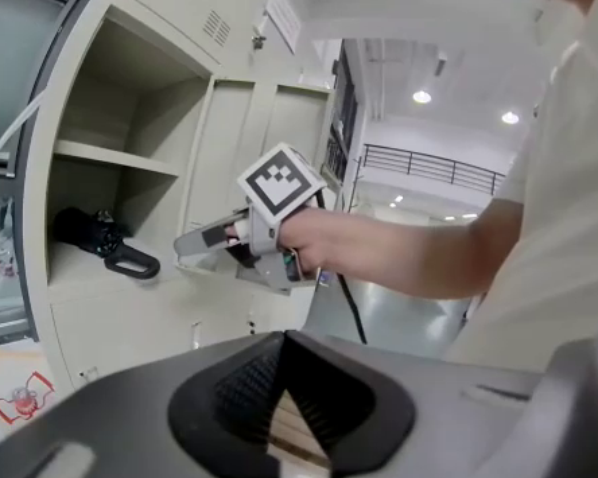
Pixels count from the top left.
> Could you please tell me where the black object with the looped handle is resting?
It is resting inside the open locker, below the shelf.
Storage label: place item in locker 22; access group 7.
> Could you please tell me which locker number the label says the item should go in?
The label says the item should go in locker 22.
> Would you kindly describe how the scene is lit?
The scene is brightly lit indoors, with round ceiling lights glowing in the background.
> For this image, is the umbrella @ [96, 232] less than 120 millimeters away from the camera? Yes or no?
no
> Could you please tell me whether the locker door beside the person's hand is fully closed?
No, it is open.
